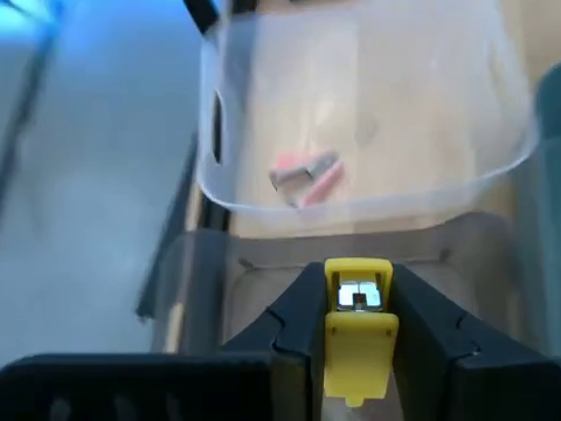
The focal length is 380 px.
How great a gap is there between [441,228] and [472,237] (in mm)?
23

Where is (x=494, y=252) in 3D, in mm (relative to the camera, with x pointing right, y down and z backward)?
(151, 29, -252)

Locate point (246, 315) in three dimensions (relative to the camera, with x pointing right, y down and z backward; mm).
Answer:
(-25, 77, -281)

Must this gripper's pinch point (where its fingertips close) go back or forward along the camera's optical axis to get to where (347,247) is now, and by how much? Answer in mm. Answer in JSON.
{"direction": "forward", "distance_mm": 172}

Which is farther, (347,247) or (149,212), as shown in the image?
(149,212)

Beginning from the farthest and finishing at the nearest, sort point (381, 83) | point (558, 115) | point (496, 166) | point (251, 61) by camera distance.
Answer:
point (251, 61) > point (381, 83) > point (496, 166) > point (558, 115)

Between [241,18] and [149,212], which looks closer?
[241,18]

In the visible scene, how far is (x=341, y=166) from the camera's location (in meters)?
0.303

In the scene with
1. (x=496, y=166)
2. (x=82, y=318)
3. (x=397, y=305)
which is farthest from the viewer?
(x=82, y=318)

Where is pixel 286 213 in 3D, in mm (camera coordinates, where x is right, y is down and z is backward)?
(6, 2, -300)

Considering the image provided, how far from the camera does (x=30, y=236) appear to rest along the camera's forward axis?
1446 millimetres

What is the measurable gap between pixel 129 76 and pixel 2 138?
1.875 feet

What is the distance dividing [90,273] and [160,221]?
28.9 centimetres

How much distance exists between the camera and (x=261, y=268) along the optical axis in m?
0.290

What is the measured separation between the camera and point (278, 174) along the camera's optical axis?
1.003ft

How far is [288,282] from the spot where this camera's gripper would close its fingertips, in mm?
179

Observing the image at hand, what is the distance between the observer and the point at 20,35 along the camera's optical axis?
1847mm

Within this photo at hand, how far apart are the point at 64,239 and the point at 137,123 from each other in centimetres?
49.5

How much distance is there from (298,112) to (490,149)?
159 millimetres

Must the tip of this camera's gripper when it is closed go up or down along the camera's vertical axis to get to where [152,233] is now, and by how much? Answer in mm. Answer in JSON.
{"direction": "down", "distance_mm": 57}

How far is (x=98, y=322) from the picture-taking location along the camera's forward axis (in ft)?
4.144

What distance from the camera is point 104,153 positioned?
1.496m

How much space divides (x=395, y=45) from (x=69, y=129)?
157.1 cm

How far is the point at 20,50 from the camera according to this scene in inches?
71.22

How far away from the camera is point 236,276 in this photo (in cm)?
29.3

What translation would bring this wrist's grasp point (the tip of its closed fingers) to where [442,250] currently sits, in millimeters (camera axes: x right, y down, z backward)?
(96, 9, -154)

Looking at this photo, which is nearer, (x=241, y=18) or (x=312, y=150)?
(x=312, y=150)
